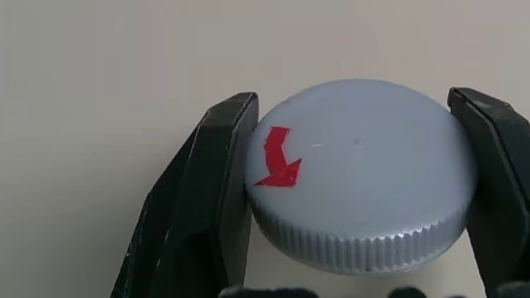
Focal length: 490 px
Query: Could you tell me the width of the cap @ (359, 171)? Report lengths in inches. Digits only.
Result: 1.8
